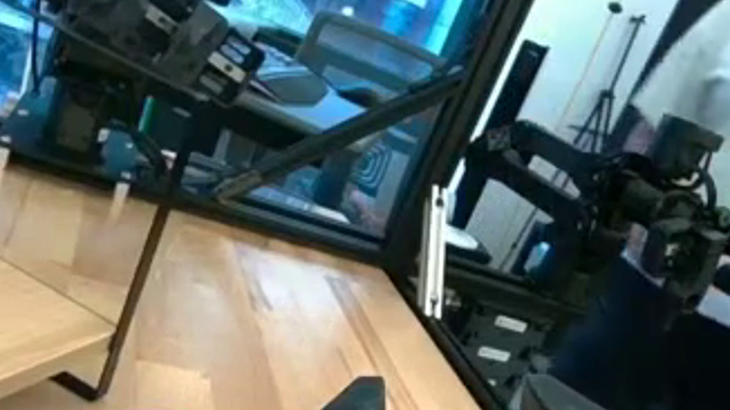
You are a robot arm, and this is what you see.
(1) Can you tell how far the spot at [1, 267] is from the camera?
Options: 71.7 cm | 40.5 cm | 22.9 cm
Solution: 40.5 cm
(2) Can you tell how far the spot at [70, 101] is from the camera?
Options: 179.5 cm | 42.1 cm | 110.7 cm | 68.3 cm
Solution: 68.3 cm
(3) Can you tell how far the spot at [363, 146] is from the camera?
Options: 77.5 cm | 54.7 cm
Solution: 77.5 cm
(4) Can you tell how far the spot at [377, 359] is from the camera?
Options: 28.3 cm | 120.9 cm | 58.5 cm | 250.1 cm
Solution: 58.5 cm
